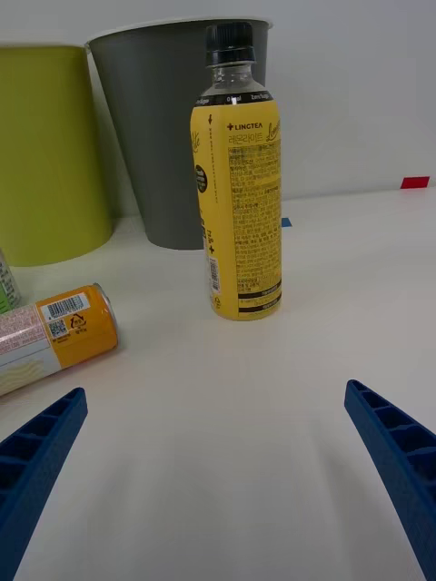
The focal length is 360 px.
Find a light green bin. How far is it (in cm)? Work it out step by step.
Location: (45, 154)
Opposite edges: (57, 45), (57, 261)
Span in pixels = 261 − 45 = 216 px
Actual span ≈ 23.1 cm
Distance from the camera = focal length × actual span / span in pixels = 360 × 23.1 / 216 = 38.5 cm
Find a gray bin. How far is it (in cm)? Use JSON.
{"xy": [163, 135], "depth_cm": 36.6}
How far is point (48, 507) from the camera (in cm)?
17.5
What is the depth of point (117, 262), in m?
0.430
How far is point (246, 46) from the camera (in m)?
0.216
